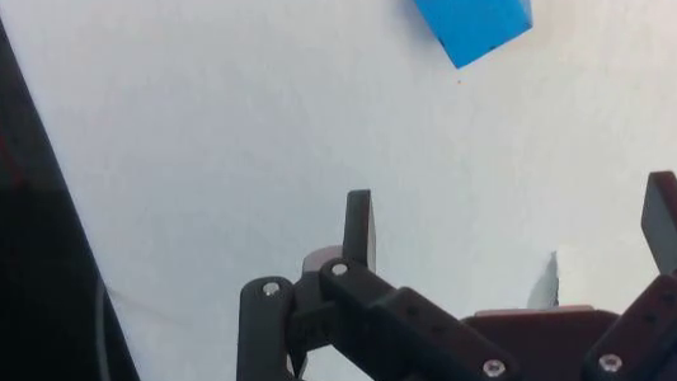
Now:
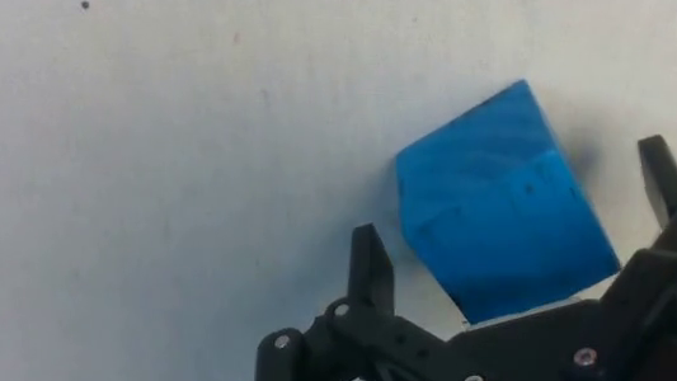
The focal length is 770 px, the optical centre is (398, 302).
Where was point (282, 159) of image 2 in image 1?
out of view
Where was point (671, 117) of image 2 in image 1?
out of view
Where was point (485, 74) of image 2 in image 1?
out of view
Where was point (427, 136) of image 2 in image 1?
out of view
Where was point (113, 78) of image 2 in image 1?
out of view
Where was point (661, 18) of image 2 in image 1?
out of view
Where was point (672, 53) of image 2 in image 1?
out of view
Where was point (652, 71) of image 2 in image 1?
out of view
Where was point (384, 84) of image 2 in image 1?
out of view
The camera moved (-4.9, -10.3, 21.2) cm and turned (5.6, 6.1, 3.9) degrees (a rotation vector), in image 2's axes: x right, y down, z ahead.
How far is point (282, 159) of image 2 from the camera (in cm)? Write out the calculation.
In image 1: out of view, so can't triangulate
Estimated depth ≈ 25.9 cm
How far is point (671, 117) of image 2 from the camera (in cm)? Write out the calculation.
In image 1: out of view, so can't triangulate
Estimated depth ≈ 25.7 cm
